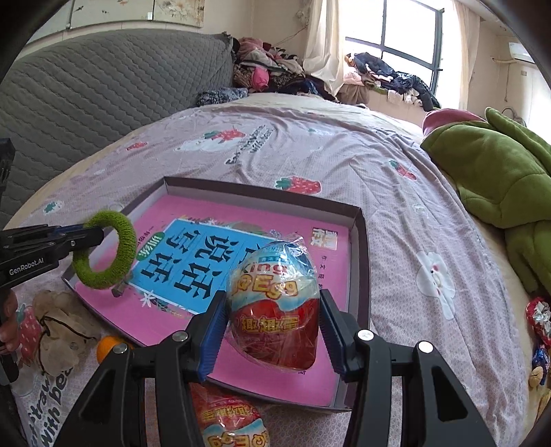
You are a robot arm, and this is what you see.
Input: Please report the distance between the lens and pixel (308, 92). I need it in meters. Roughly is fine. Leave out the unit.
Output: 1.49
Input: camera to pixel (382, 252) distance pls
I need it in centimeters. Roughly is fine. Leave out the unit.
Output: 23
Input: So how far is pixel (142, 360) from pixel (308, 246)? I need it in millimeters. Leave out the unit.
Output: 200
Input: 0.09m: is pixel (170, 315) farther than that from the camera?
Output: Yes.
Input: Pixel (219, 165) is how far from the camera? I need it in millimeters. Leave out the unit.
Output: 378
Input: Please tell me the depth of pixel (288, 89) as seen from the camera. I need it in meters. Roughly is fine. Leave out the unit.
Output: 1.44
